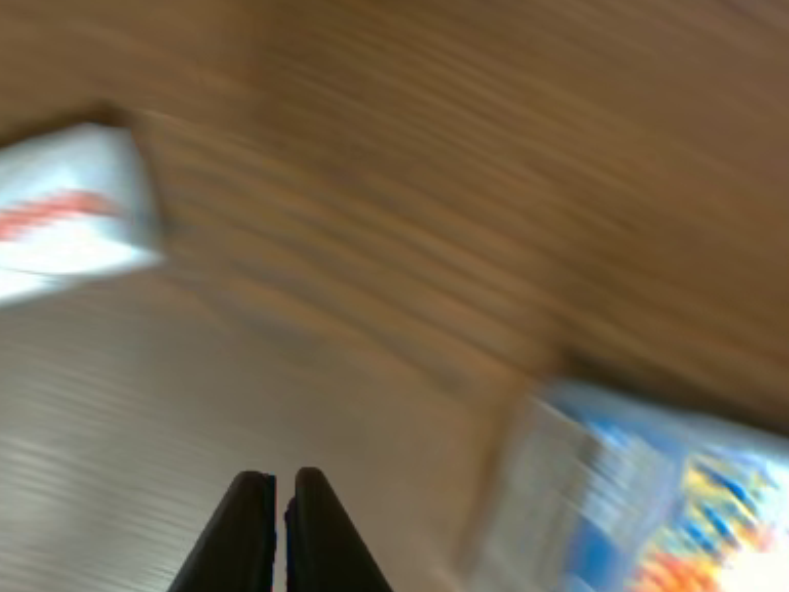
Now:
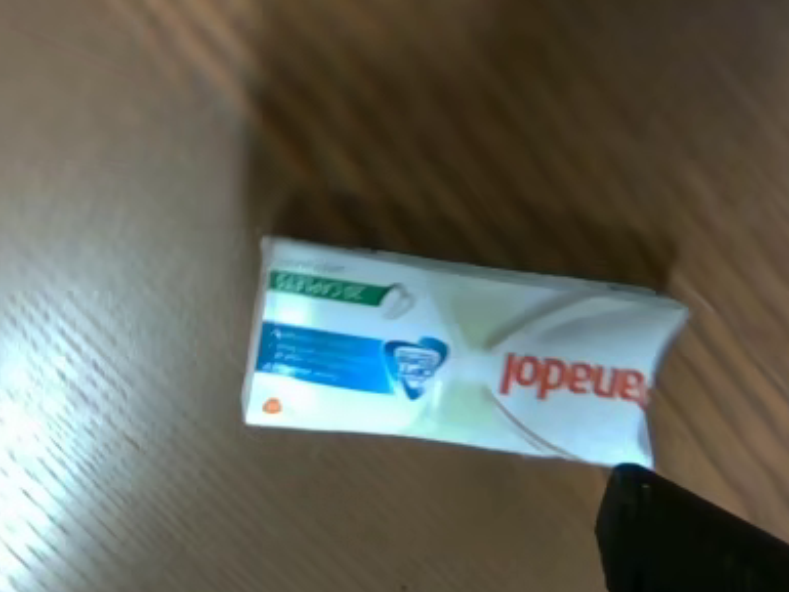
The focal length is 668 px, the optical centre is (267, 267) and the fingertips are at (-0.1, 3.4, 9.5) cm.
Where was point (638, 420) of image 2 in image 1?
[113, 225]
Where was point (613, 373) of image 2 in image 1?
[56, 199]
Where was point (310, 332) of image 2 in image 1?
out of view
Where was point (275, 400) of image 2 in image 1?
out of view
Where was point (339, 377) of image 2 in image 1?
out of view
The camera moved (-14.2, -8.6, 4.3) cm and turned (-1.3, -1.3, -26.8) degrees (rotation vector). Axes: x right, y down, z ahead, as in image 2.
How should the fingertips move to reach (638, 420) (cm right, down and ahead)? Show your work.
Match in image 1: (113, 225)
Lens distortion: small
Without the rotation = (113, 225) rotated by (1.3, 1.3, 26.8) degrees = (167, 149)
Parallax in x = 167 - 638 = -471 px
Pixels from centre = 167 - 267 = -100 px
Depth = (focal length · move right - pixels from centre · move ahead) / parallax = (668 · (-14.2) - (-100) · 4.3) / (-471) = (-9485.6 - (-430)) / (-471) = -9055.6 / (-471) = 19.2 cm
Right of the camera ≈ 10.8 cm
Down from the camera ≈ 4.5 cm
Offset = (right, down, depth) - fingertips = (10.8, 4.5, 19.2) - (-0.1, 3.4, 9.5) = (10.9, 1.1, 9.7) cm
If I closed now, would that point be between the fingertips? no
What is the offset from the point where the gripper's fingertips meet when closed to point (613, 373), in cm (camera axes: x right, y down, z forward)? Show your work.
Match in image 1: (56, 199)
Lens distortion: small
Without the rotation = (56, 199) rotated by (1.3, 1.3, 26.8) degrees = (128, 100)
Parallax in x = 128 - 613 = -485 px
Pixels from centre = 128 - 267 = -139 px
Depth = (focal length · move right - pixels from centre · move ahead) / parallax = (668 · (-14.2) - (-139) · 4.3) / (-485) = (-9485.6 - (-597.7)) / (-485) = -8887.9 / (-485) = 18.3 cm
Right of the camera = (x - centre x) · depth / focal length = (613 - 267) · 18.3 / 668 = 9.5 cm
Down from the camera = (y - centre y) · depth / focal length = (373 - 267) · 18.3 / 668 = 2.9 cm
Offset = (right, down, depth) - fingertips = (9.5, 2.9, 18.3) - (-0.1, 3.4, 9.5) = (9.6, -0.5, 8.8) cm
If I closed now, would that point be between the fingertips? no
